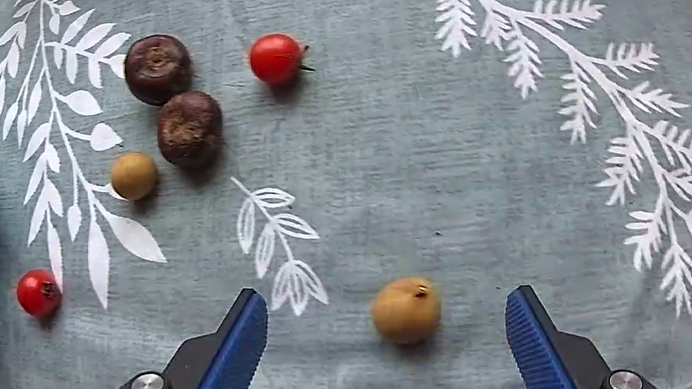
Horizontal direction for moving the small red cherry tomato seen at x=36, y=291 to the tan round fruit seen at x=408, y=307? (left/right) -> right
Is the tan round fruit seen at x=408, y=307 too wide for gripper fingers that max out at 1.8 cm? -> yes
